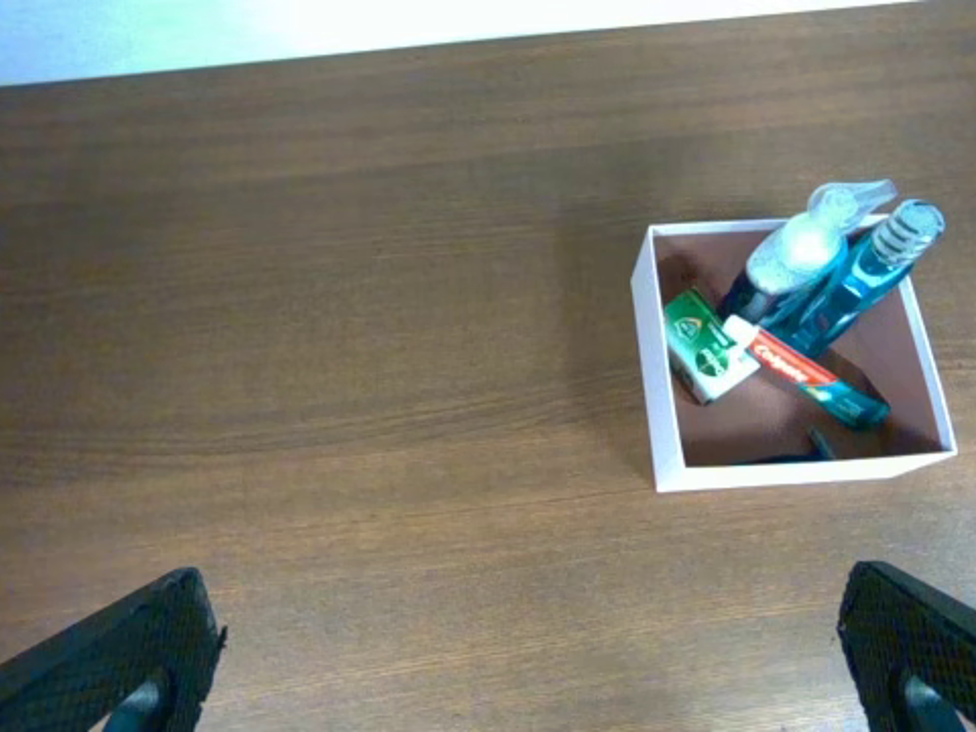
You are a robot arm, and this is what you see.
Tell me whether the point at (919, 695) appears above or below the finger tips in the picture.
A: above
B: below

B: below

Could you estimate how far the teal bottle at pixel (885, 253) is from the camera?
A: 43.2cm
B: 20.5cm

A: 43.2cm

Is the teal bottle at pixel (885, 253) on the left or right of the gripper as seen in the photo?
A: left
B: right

B: right

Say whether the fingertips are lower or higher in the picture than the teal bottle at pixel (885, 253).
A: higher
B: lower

B: lower

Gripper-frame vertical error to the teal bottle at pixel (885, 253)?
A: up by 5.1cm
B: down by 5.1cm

B: down by 5.1cm

